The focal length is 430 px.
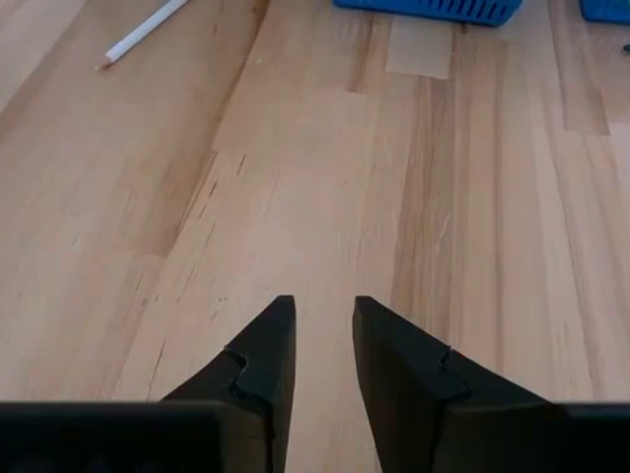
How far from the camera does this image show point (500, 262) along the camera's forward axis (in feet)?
0.71

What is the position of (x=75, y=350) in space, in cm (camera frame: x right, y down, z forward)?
(-10.7, 5.1, 18.2)

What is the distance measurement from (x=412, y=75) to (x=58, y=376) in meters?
0.27

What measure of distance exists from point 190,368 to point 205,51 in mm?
214

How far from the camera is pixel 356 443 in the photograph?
17.1 cm

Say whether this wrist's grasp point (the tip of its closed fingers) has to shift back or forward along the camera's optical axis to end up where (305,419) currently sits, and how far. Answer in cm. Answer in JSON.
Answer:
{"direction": "forward", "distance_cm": 6.5}

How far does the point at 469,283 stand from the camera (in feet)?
0.69

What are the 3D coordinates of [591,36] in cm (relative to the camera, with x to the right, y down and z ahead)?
(19.6, -14.3, 31.6)

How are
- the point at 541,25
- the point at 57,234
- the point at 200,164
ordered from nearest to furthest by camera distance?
1. the point at 57,234
2. the point at 200,164
3. the point at 541,25

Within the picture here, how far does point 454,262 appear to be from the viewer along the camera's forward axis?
216mm

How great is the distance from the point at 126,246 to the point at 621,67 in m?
0.34

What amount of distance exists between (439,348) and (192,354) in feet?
0.44

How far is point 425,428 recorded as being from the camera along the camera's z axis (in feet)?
0.23

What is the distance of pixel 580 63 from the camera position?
299 mm

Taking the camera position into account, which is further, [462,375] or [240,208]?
[240,208]

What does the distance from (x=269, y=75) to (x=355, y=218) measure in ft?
0.40

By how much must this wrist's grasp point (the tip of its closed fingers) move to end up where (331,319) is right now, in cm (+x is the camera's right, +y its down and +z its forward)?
(0.4, 1.9, 8.7)

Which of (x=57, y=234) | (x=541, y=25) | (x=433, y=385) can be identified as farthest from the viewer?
(x=541, y=25)

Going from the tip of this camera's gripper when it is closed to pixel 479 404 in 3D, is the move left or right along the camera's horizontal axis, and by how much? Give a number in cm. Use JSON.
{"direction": "right", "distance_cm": 2.0}

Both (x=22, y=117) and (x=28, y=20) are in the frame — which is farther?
(x=28, y=20)

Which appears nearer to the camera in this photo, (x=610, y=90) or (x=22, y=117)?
(x=22, y=117)

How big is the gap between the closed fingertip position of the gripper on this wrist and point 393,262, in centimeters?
11.0

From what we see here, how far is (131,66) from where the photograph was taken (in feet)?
0.91

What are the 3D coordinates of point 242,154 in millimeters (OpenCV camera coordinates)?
(-42, -47, 244)

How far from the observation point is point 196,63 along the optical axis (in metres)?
0.28

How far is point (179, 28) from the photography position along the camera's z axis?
301 millimetres

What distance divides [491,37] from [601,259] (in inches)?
7.00
